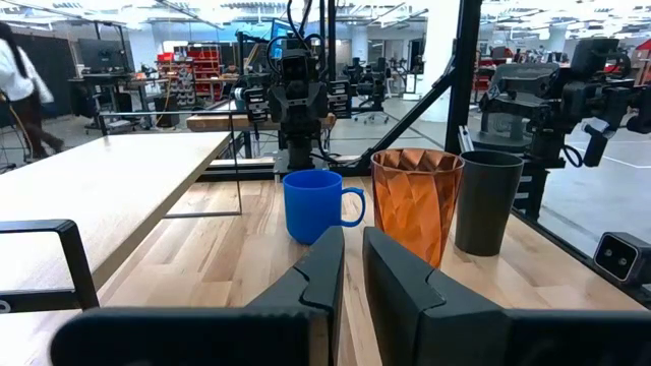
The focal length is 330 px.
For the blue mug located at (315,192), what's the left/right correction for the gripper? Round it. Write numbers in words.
three centimetres to the left
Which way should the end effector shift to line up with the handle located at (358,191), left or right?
right
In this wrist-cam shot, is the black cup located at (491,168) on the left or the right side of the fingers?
right
